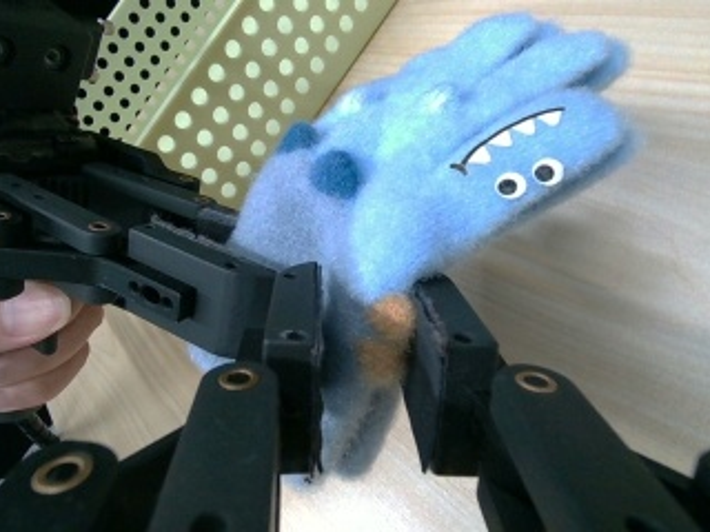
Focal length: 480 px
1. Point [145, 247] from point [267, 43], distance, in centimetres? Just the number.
18.3
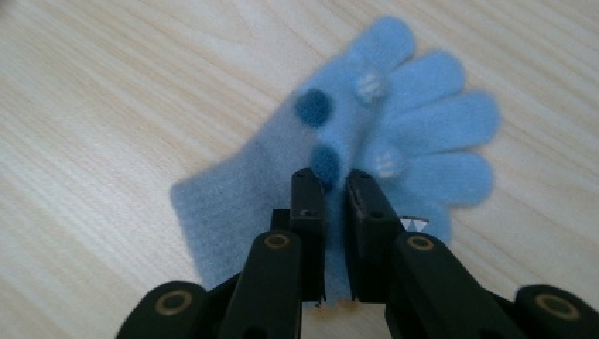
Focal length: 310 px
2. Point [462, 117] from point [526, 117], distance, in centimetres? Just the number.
4.5
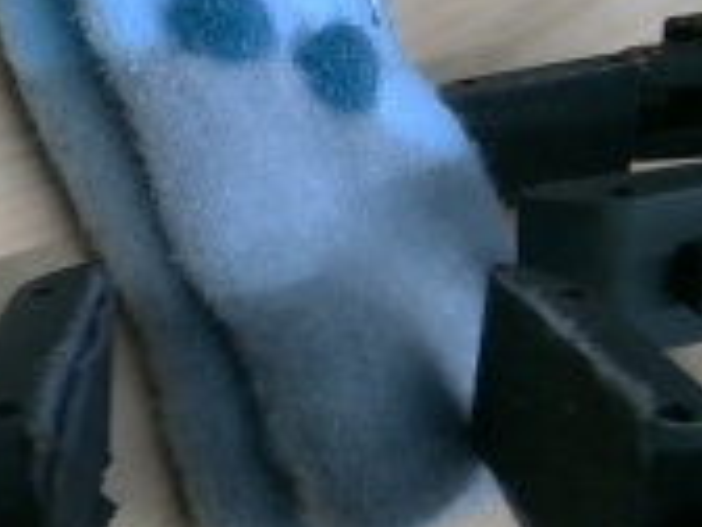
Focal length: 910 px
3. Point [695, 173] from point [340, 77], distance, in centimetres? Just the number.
4.1
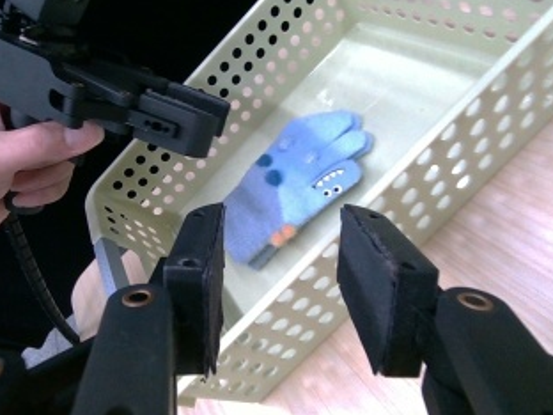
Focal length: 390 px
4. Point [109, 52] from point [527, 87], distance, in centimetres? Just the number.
23.9
